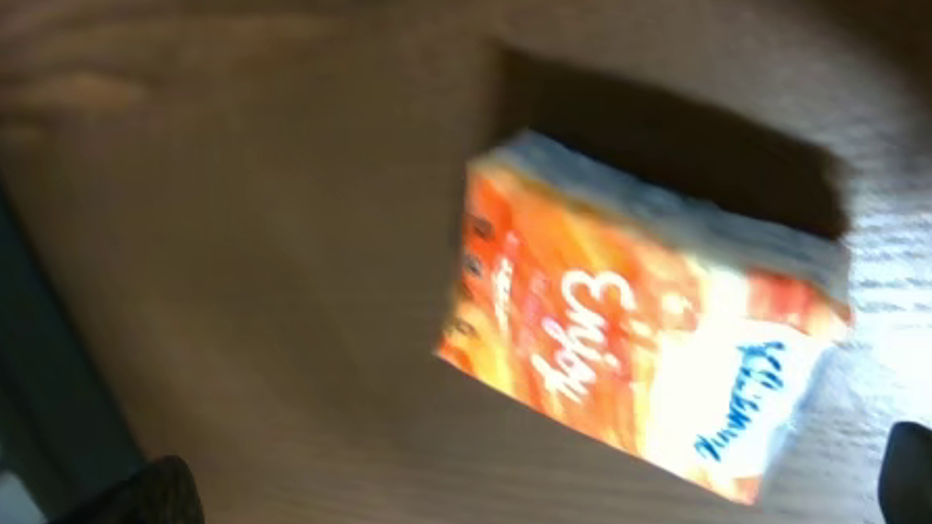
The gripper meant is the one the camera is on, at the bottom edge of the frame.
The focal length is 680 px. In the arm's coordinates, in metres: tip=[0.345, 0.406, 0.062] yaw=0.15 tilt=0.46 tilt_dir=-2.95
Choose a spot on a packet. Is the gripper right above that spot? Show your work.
Packet: pixel (650, 316)
Spot straight below the gripper: (604, 375)
Offset right in the image ≈ 0.006 m
Offset up in the image ≈ 0.014 m
Image right, in the arm's axes = (cos(yaw), sin(yaw)) = (cos(0.15), sin(0.15)) = (0.989, 0.149)
Image up, in the arm's axes = (-sin(yaw), cos(yaw)) = (-0.149, 0.989)
Move = offset right × image right + offset up × image up = 0.006 × (0.989, 0.149) + 0.014 × (-0.149, 0.989) = (0.004, 0.015) m
New position = tip + move = (0.345, 0.406) + (0.004, 0.015) = (0.349, 0.421) m
Distance to move = √(0.004² + 0.015²) = 0.016 m
Lined up (within 0.02 m)? 0.016 < 0.02, so yes
